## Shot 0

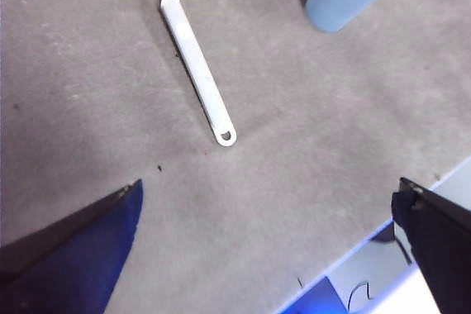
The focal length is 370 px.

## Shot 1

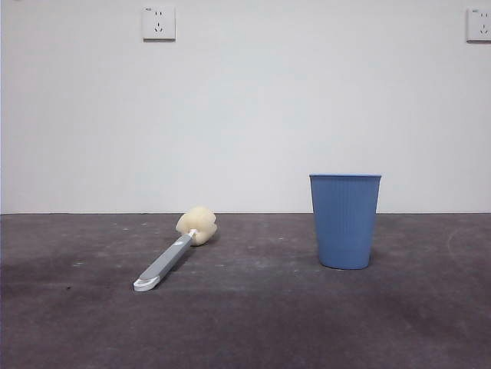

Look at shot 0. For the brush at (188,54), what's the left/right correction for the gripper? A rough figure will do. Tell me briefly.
8 cm to the left to line up with the brush at (188,54).

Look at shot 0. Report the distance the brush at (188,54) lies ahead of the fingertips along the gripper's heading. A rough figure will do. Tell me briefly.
Looks like 27 cm.

